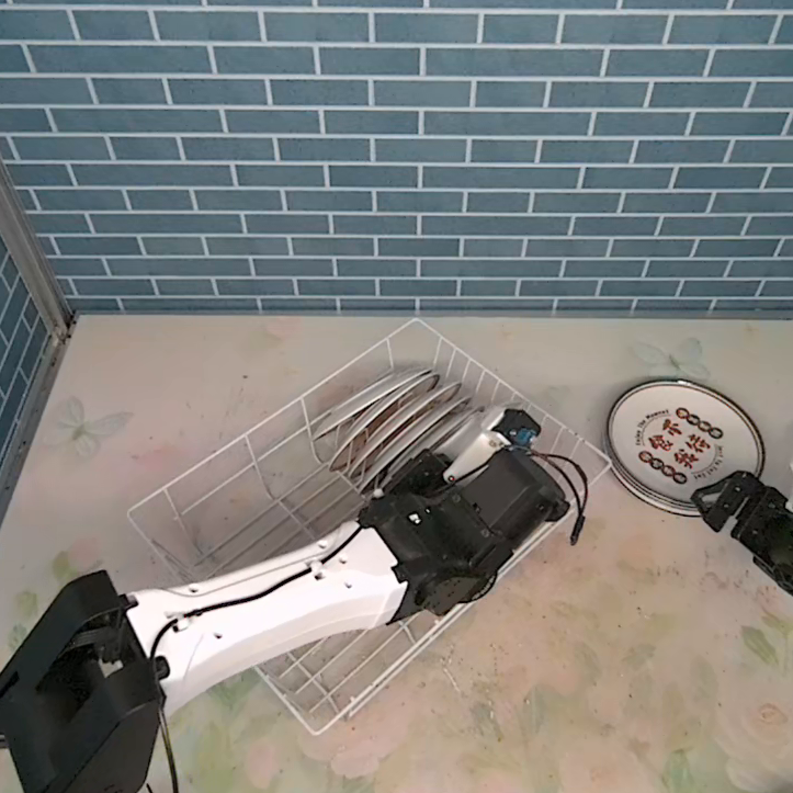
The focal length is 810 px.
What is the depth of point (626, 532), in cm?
100.9
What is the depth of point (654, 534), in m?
1.004
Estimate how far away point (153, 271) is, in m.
1.216
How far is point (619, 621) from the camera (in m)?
0.928
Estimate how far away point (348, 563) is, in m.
0.541
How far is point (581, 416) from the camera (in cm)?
111.6
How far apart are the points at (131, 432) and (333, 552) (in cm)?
65.4
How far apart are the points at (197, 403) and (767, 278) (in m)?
0.871
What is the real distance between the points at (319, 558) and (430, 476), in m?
0.210
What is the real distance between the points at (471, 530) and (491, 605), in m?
0.359
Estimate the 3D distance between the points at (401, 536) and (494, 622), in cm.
39.9
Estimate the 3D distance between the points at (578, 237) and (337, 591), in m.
0.774
